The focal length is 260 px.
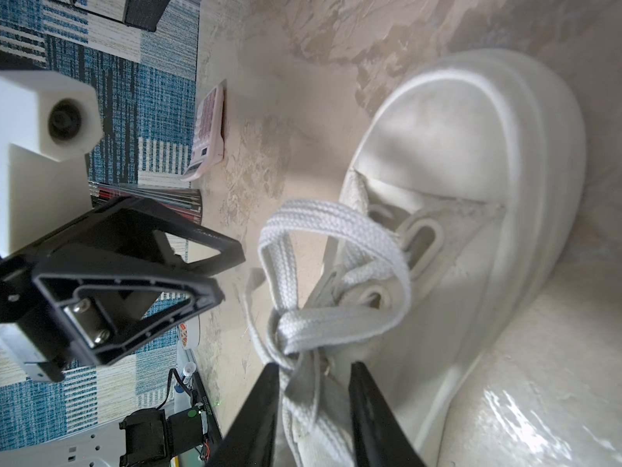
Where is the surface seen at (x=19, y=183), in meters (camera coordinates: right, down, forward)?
(-0.141, -0.023, 0.129)

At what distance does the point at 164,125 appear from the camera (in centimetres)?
61.4

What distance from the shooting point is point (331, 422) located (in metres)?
0.087

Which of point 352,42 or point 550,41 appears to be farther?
point 352,42

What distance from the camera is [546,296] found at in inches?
4.22

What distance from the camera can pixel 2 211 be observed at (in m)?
0.130

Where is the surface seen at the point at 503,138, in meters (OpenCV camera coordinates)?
(0.058, -0.027, 0.078)

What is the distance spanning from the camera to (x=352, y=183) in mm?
127

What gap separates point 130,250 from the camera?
0.179 m

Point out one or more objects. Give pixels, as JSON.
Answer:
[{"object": "knot", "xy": [309, 323]}]

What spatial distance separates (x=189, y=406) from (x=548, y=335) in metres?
0.631

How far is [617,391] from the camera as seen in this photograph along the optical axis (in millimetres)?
93

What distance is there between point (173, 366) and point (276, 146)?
2.555 feet

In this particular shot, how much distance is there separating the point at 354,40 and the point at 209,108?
0.307 metres

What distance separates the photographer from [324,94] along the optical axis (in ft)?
0.719

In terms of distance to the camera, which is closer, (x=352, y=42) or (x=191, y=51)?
(x=352, y=42)

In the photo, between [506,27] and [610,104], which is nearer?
[610,104]

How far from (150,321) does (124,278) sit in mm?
33
